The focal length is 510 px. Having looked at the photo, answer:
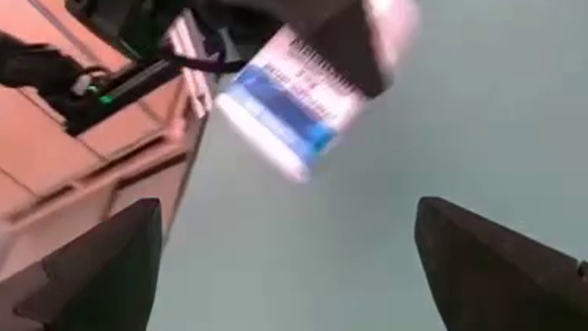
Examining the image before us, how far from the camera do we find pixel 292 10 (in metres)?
0.176

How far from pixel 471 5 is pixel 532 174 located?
0.450ft

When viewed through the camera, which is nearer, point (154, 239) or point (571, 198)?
point (154, 239)

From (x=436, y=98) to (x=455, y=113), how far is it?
1.9 cm

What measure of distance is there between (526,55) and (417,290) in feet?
0.446

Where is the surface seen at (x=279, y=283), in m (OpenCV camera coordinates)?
(-0.008, 0.062, 0.275)

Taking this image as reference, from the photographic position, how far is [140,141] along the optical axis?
2.419 m

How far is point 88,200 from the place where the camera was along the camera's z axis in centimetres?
259.0

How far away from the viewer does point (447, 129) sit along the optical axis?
0.892 feet

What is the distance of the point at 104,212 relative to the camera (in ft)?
7.909

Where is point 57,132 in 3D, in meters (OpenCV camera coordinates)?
(-1.150, -0.158, 2.344)

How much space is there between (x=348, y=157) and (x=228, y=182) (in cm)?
9.8

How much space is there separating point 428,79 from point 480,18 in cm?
4.9

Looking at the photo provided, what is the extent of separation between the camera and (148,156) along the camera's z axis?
96.34 inches

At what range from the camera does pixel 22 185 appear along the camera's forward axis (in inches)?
103.71

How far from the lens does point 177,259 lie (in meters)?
0.338

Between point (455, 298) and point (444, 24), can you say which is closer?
point (455, 298)

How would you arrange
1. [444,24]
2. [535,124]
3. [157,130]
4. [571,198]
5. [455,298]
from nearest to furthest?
1. [455,298]
2. [571,198]
3. [535,124]
4. [444,24]
5. [157,130]

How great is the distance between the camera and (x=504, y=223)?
22.4cm

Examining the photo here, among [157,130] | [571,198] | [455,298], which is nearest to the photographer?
[455,298]

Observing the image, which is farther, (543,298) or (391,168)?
(391,168)

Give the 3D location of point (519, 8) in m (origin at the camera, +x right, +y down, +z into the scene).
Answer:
(0.126, -0.089, 0.294)

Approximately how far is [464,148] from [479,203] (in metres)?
0.034
